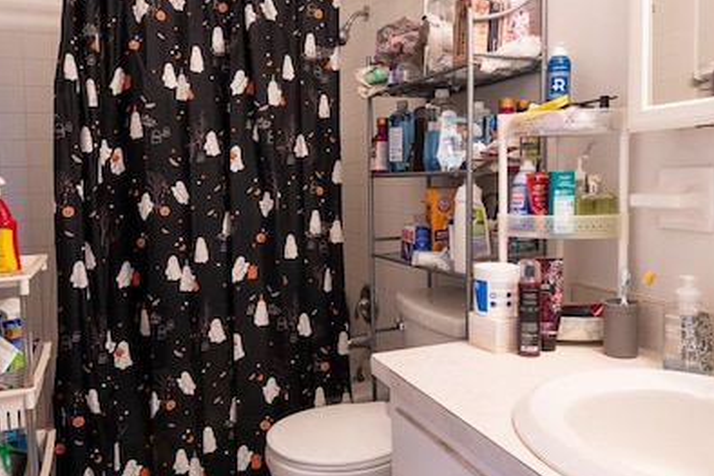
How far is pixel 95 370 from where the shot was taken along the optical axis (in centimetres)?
174

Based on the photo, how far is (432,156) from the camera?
1497 mm

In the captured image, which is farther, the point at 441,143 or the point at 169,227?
the point at 169,227

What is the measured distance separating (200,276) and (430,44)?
103 centimetres

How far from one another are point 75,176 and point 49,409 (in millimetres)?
909

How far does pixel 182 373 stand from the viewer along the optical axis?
1852 mm

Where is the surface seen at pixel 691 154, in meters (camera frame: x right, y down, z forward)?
(0.61, -0.15, 1.03)

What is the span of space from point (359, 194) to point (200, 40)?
942 millimetres

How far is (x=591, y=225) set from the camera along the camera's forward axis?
113cm

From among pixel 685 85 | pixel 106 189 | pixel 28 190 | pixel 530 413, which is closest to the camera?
pixel 530 413

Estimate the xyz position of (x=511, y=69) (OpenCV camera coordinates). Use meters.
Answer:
(0.39, -0.42, 1.37)

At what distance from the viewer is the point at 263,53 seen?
185 centimetres

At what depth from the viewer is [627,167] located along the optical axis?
1.13 metres

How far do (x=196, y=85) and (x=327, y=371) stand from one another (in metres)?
1.11

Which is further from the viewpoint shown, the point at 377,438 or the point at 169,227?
the point at 169,227

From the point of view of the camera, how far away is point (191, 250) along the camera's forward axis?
1835 mm

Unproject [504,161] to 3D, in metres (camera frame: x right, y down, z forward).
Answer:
(0.32, -0.17, 1.19)

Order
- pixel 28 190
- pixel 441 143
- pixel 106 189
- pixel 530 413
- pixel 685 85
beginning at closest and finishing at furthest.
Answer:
1. pixel 530 413
2. pixel 685 85
3. pixel 441 143
4. pixel 106 189
5. pixel 28 190

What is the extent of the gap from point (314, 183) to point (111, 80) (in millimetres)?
737

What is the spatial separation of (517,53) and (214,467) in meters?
1.63

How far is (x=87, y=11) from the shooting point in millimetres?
1662

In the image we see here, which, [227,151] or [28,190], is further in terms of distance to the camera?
[28,190]

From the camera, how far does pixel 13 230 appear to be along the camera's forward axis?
4.20 feet
